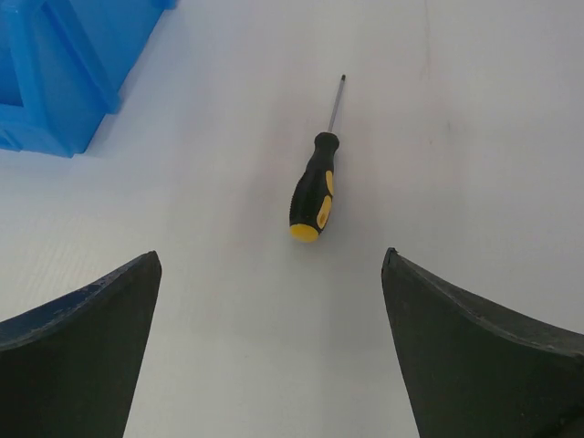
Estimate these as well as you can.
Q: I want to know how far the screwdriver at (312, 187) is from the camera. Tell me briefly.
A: 10in.
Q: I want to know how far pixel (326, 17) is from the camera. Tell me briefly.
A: 14in.
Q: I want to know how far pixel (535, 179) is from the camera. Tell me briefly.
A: 11in.
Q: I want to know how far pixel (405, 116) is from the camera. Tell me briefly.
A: 12in.
